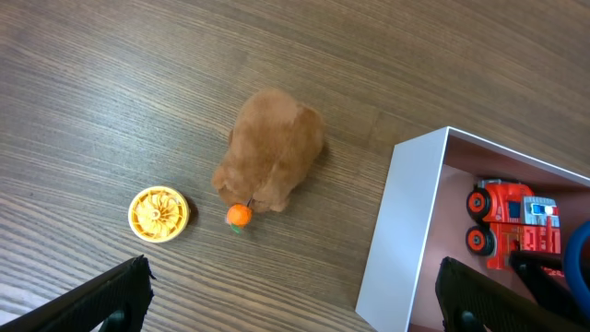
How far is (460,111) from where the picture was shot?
37.2 cm

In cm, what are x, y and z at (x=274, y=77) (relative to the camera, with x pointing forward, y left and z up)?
(33.1, 2.4, 9.8)

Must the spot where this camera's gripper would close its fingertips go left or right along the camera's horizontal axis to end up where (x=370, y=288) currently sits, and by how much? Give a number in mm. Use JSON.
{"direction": "right", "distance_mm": 75}

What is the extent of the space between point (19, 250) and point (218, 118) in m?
0.214

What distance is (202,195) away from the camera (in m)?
0.301

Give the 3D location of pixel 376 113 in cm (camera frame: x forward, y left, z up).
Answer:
(34.9, -9.4, 6.2)

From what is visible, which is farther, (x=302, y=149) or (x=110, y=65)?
(x=110, y=65)

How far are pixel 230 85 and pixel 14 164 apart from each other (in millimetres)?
213

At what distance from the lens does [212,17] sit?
0.326 meters

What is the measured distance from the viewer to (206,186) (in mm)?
302

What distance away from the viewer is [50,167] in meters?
0.278

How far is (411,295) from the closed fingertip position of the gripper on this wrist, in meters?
0.168

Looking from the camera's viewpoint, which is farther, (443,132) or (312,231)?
(312,231)

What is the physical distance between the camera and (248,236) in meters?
0.305

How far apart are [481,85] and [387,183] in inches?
7.56

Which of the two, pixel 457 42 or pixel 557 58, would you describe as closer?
pixel 457 42

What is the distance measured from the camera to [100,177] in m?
0.285

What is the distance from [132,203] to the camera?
265 millimetres

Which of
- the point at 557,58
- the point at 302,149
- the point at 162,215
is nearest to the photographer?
the point at 302,149

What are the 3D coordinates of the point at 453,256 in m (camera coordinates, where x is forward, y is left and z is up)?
(0.346, -0.183, -0.104)

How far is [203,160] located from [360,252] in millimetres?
194

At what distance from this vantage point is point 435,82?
37.0 cm

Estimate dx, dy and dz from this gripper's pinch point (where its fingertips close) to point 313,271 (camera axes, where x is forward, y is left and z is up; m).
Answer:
(0.218, -0.020, -0.076)

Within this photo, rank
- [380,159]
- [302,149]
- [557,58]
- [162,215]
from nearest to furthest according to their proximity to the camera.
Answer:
[302,149] < [162,215] < [380,159] < [557,58]

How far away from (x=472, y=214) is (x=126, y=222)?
37.2 cm

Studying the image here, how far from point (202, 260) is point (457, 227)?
0.289m

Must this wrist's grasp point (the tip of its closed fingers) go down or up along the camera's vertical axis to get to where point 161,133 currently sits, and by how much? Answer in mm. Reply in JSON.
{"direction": "up", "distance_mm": 68}
